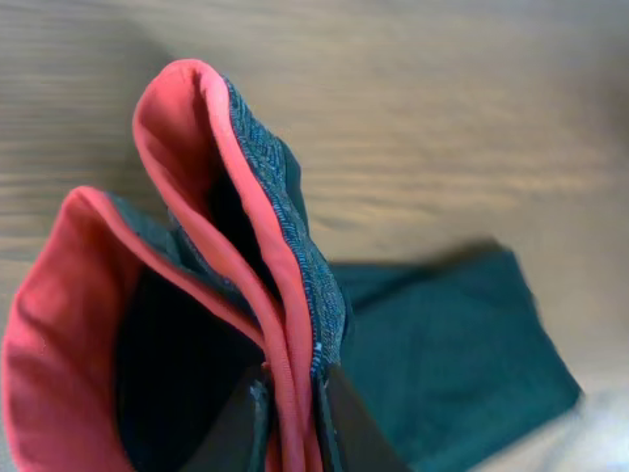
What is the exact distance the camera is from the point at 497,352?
0.327m

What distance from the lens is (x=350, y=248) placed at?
1.090ft

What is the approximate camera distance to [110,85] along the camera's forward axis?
0.300 meters

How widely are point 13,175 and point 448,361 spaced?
32.3 centimetres

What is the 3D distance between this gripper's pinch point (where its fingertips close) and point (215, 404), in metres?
0.171

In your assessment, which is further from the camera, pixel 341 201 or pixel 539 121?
pixel 539 121

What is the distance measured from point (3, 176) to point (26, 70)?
78 mm

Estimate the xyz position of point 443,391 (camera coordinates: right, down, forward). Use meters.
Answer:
(0.090, 0.109, 0.301)

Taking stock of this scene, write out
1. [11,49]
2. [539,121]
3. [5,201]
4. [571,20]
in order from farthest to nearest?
[571,20] → [539,121] → [11,49] → [5,201]

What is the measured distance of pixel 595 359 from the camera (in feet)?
1.259

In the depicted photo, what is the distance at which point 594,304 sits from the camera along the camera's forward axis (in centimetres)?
39.7

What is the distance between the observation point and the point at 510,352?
13.03 inches

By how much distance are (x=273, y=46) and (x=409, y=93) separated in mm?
126

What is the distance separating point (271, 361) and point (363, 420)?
25mm

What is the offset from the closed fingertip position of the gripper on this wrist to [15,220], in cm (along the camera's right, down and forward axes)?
(-18.7, -4.3, 16.7)

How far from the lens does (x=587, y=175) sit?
1.409ft

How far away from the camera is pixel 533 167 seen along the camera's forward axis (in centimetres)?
41.0

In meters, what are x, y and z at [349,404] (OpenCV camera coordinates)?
(0.006, 0.029, 0.073)

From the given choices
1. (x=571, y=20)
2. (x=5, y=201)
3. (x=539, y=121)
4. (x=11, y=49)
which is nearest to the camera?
(x=5, y=201)

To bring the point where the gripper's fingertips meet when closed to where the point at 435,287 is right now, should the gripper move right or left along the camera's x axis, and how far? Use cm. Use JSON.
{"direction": "right", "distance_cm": 9.7}

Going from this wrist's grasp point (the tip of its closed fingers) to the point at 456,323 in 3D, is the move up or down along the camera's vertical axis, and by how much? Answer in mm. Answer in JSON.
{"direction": "down", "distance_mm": 32}

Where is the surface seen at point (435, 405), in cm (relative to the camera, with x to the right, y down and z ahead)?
(8.3, 11.7, 29.6)

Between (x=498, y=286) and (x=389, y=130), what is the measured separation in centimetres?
15.7

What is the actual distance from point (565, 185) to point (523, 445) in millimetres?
239

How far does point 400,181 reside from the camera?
36.0cm
